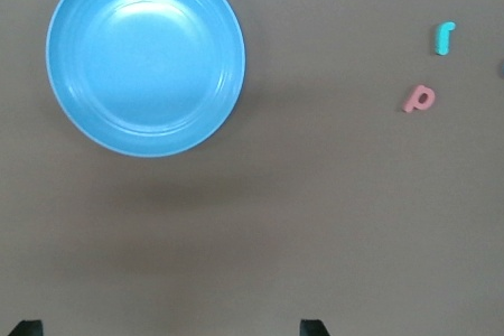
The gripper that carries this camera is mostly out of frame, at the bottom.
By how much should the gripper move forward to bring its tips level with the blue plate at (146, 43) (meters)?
0.295 meters or so.
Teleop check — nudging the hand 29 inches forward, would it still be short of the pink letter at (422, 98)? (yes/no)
No.
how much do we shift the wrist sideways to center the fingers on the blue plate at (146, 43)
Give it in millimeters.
Something like 46 millimeters to the left.
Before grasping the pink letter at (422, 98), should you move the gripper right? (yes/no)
Yes.
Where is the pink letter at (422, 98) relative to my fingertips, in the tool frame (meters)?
It's 0.255 meters to the right, 0.108 meters up and 0.323 meters forward.
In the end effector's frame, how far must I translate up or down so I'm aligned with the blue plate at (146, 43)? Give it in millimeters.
The TCP, moving up or down in the gripper's own frame to center on the blue plate at (146, 43), needs to go 162 millimeters up.
